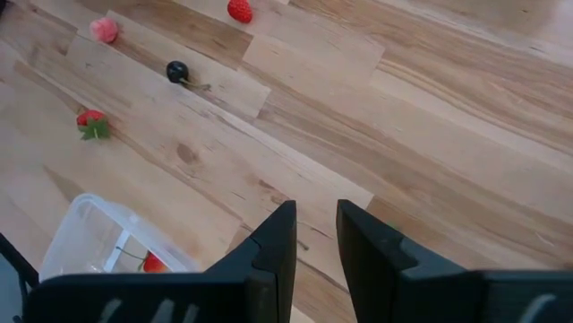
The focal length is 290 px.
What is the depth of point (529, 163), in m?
0.23
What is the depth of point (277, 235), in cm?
7.6
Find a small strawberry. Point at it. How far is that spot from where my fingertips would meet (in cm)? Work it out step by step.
Where the fingertips would meet: pixel (321, 212), depth ≈ 10.9 cm
Small strawberry: pixel (92, 119), depth ≈ 35.3 cm
Ahead = object depth - fingertip depth = 35.3 - 10.9 = 24.4 cm
Right of the fingertips ≈ -25.6 cm
Down from the fingertips ≈ -7.1 cm
Distance = sqrt(ahead^2 + right^2 + down^2) = sqrt(24.4^2 + (-25.6)^2 + (-7.1)^2) = 36.1 cm
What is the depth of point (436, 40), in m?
0.26
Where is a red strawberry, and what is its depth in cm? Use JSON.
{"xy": [245, 17], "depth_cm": 31.9}
